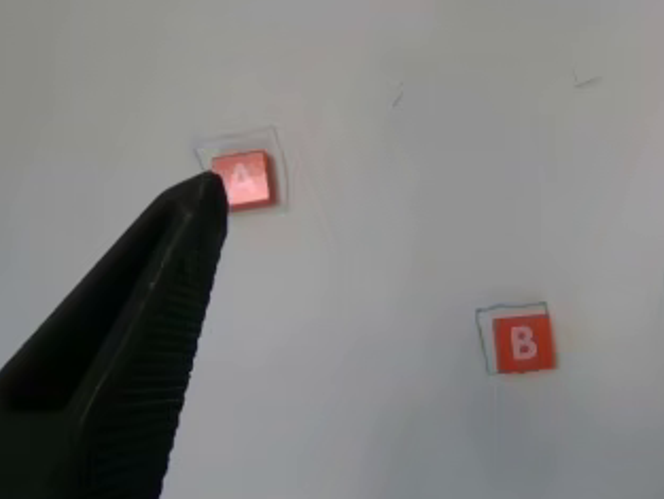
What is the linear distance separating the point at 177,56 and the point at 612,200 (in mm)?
269

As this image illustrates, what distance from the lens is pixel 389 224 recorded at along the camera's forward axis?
39.1 centimetres

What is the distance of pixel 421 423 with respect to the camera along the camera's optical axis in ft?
1.241

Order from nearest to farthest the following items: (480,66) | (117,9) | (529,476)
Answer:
(529,476) < (480,66) < (117,9)

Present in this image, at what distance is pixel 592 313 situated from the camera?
0.371 meters

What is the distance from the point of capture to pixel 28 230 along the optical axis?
420mm

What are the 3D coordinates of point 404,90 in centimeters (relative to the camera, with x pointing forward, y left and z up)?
(39.7, -4.3, 9.3)

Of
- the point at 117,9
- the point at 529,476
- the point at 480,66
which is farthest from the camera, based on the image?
the point at 117,9

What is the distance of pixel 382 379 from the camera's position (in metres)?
0.383

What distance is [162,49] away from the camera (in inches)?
16.50

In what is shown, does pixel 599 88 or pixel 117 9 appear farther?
pixel 117 9

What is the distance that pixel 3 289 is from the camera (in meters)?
0.418

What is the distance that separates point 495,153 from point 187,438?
23.5cm

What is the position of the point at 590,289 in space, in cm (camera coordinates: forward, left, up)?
(37.2, -14.6, -2.3)

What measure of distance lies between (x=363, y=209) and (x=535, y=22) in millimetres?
151

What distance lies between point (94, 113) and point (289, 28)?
0.411 ft

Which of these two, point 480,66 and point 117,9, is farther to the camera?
point 117,9

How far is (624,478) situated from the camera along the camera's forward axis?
1.181 ft

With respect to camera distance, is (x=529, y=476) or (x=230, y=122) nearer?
(x=529, y=476)

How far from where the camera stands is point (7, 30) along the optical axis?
434 millimetres

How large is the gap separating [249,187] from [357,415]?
139mm

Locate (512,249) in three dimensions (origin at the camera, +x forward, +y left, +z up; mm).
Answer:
(380, -103, 0)

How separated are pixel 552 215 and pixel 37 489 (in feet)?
1.134
